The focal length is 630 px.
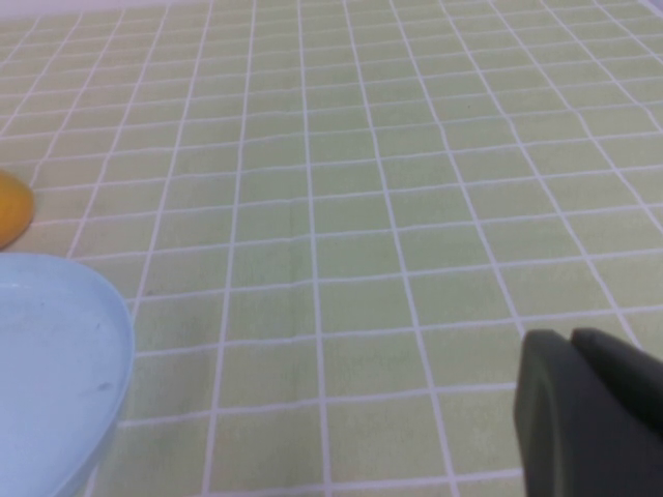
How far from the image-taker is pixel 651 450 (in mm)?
78

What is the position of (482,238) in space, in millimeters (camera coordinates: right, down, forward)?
(91, -14, 376)

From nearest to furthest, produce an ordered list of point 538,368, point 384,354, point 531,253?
point 538,368, point 384,354, point 531,253

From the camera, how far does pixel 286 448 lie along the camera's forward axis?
27.5 cm

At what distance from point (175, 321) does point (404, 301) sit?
0.405 ft

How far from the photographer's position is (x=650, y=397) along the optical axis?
0.090 metres

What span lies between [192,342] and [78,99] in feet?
1.050

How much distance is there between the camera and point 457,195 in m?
0.411

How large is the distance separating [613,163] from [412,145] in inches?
5.37

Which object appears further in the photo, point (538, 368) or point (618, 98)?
point (618, 98)

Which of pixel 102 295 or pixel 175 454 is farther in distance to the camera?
pixel 102 295

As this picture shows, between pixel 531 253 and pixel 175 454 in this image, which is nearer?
pixel 175 454

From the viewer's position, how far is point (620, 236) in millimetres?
371

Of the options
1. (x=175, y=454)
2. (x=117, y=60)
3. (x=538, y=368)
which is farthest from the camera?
(x=117, y=60)

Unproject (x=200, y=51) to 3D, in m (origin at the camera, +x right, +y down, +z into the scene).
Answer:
(-0.125, -0.204, 0.612)

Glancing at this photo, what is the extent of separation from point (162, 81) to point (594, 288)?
0.409 m

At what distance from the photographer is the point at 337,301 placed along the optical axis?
34.2cm

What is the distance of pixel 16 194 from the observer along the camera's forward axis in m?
0.382

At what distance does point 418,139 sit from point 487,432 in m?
0.253

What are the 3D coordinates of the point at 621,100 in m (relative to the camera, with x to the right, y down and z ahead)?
(0.226, -0.125, 0.493)

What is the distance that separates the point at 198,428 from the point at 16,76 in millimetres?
456

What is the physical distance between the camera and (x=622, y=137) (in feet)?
1.488

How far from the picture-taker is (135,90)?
55.4 cm
